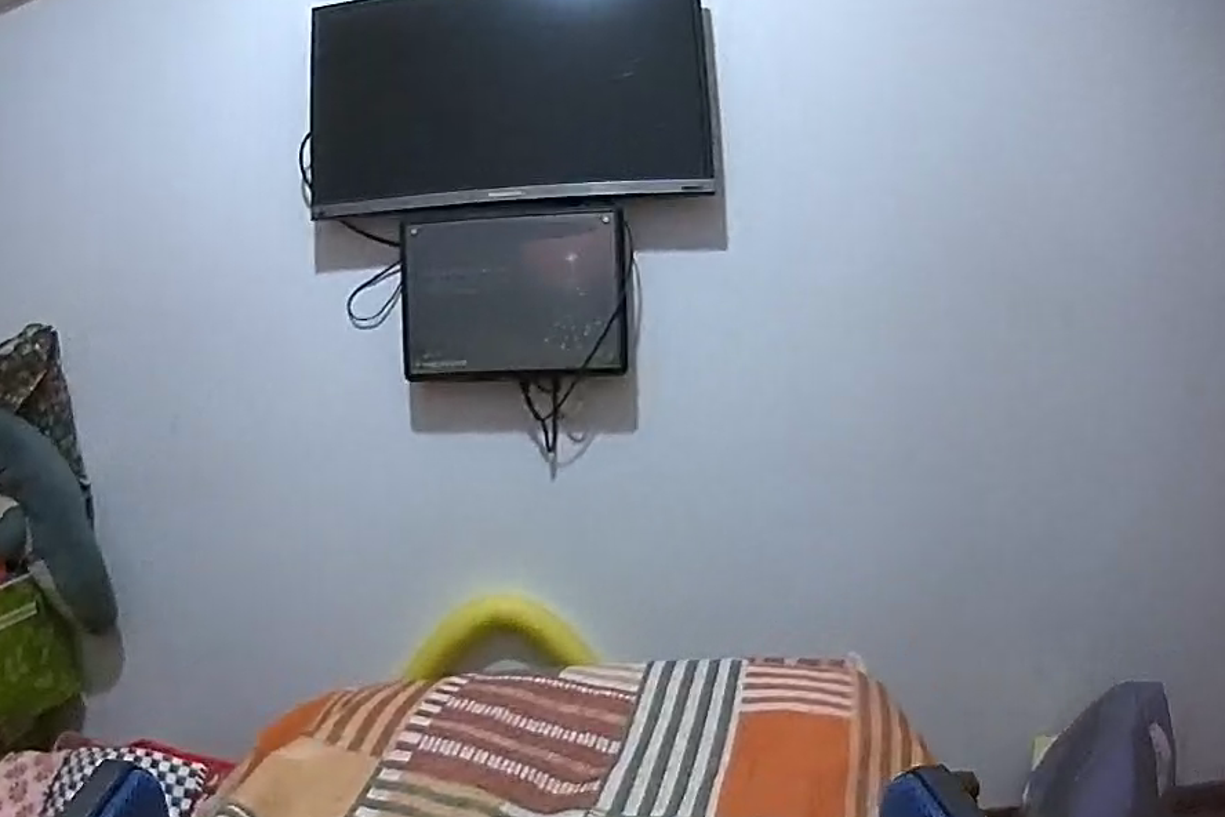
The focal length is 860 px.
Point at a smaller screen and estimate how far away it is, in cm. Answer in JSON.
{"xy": [518, 294], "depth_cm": 140.8}
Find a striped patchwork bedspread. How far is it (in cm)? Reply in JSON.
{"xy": [683, 770], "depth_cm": 74.9}
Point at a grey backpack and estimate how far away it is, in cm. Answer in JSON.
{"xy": [1104, 798], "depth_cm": 120.3}
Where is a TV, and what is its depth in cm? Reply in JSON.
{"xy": [511, 94], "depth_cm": 135.2}
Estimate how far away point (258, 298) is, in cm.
156.4
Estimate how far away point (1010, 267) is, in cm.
132.0
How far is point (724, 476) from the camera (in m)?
1.487
